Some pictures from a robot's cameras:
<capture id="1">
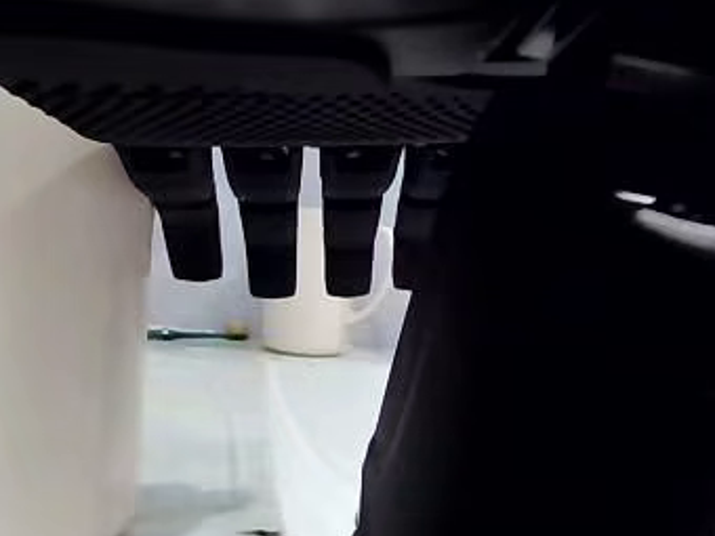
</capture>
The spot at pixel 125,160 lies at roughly 4.4 in from the camera.
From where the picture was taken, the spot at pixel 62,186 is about 5.4 in away.
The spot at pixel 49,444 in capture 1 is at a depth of 5.5 in.
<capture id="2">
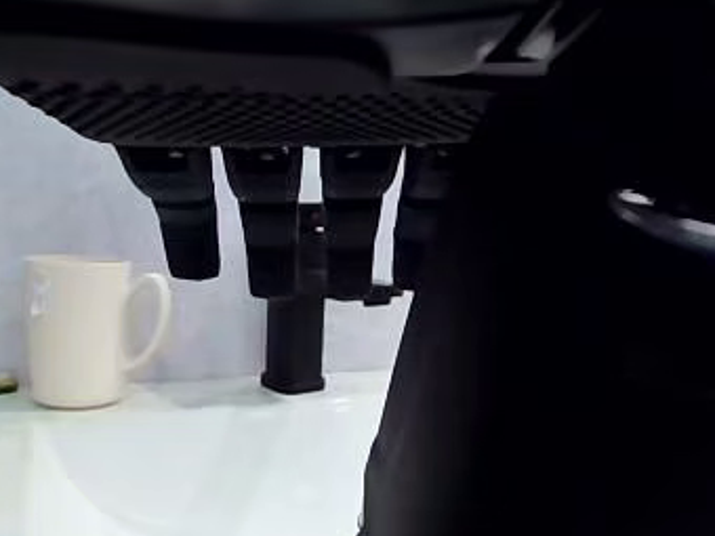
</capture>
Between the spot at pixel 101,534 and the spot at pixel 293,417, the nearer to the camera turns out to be the spot at pixel 101,534.
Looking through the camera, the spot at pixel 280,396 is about 23.4 in away.
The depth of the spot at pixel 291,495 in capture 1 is 8.6 in.
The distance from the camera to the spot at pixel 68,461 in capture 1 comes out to 5.7 in.
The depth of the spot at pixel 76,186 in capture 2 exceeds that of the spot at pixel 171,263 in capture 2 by 16.1 in.
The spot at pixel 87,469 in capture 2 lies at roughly 16.1 in from the camera.
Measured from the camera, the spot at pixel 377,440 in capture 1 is 2.6 in away.
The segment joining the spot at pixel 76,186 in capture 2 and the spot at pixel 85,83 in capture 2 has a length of 21.5 in.
